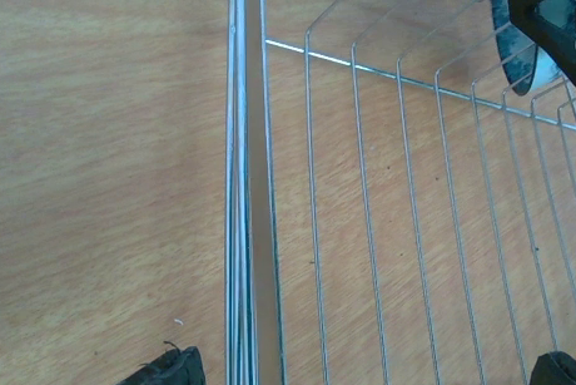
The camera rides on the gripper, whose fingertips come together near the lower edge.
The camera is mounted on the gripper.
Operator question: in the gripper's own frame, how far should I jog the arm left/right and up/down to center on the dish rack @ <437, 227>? Right 4.2 cm / down 7.4 cm.
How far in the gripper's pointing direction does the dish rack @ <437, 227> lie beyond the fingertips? About 19.7 cm.
